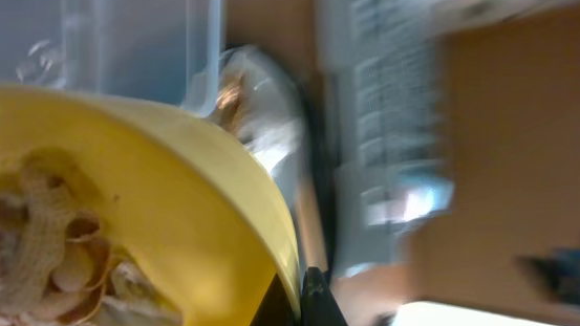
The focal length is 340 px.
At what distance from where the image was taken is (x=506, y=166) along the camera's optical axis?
86.0 cm

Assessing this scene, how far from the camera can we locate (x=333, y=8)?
535 mm

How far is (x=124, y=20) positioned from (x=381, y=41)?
0.365 meters

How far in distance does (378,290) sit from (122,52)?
612 millimetres

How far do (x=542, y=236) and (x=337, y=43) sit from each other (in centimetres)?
74.6

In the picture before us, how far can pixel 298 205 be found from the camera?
1.395 ft

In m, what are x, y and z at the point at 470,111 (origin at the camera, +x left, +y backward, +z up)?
(-0.478, -0.881, 0.136)

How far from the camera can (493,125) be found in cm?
85.9

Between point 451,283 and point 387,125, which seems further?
point 451,283

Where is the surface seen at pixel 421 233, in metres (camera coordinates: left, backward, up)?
(-0.384, -0.980, -0.206)

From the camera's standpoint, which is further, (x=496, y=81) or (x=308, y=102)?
(x=496, y=81)

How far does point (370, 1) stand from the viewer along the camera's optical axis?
50.6 centimetres

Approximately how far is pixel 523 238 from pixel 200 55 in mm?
936

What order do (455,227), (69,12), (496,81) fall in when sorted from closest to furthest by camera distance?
(69,12) < (496,81) < (455,227)

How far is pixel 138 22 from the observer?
25.5 cm

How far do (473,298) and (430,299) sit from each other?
0.117 m

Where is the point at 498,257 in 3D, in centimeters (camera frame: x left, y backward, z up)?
(-56.8, -89.8, -25.7)

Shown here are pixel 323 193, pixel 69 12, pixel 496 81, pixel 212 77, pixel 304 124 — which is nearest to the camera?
pixel 69 12

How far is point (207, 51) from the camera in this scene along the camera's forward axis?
304mm

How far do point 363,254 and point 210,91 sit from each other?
33.9cm

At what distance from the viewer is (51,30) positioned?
201 millimetres

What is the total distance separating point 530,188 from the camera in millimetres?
839

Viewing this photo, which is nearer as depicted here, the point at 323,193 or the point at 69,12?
the point at 69,12
